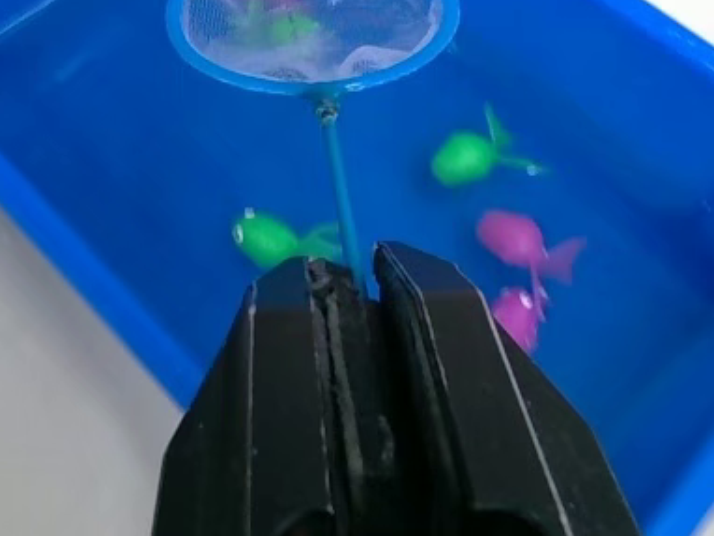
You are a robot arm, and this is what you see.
Measured from the camera, the spot at pixel [371, 370] is 7.1 centimeters away.
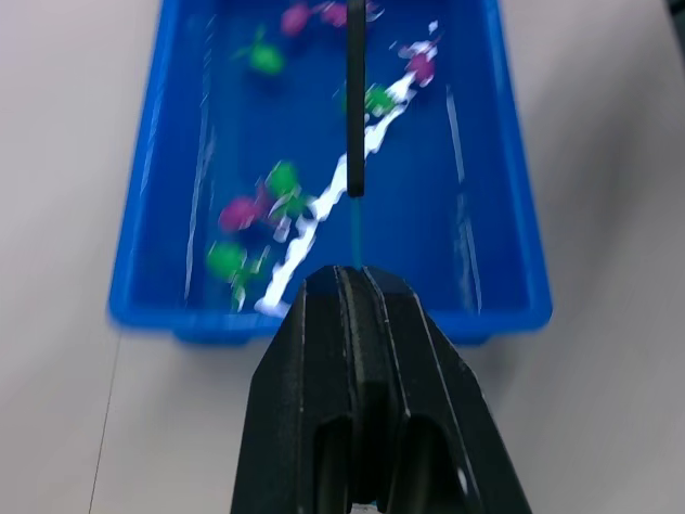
Measured from the camera, the spot at pixel [219, 211] is 25.6 centimeters away.
